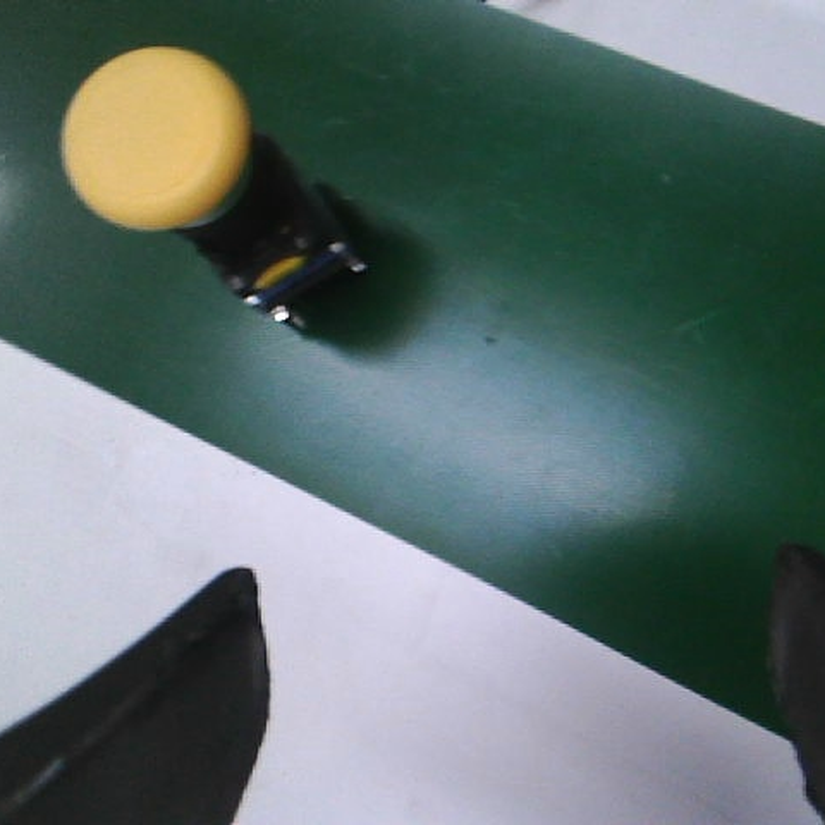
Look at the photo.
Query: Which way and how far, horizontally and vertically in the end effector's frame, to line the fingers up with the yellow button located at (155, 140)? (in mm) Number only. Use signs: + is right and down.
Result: -70, -59
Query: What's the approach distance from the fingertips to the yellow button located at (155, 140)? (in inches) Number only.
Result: 2.7
